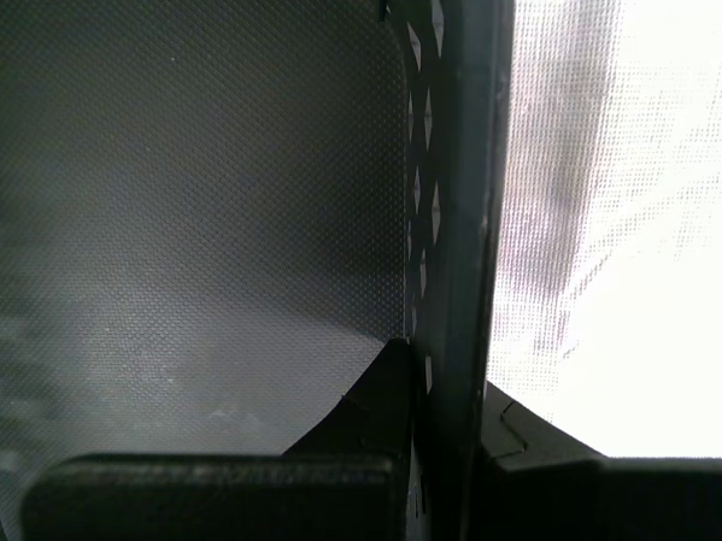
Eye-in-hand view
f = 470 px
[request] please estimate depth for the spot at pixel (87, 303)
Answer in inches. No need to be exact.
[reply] 5 in.
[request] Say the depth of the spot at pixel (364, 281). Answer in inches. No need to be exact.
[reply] 4 in.
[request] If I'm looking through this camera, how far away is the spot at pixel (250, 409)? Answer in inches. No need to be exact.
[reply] 5 in.
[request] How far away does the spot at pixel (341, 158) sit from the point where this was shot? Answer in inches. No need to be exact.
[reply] 4 in.
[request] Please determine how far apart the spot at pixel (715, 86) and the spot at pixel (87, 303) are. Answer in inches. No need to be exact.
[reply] 6 in.
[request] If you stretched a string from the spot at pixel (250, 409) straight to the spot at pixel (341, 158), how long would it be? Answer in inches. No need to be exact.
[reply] 3 in.
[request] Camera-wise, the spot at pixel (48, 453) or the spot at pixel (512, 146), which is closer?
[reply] The spot at pixel (512, 146).
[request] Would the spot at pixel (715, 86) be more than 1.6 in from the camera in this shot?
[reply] Yes.
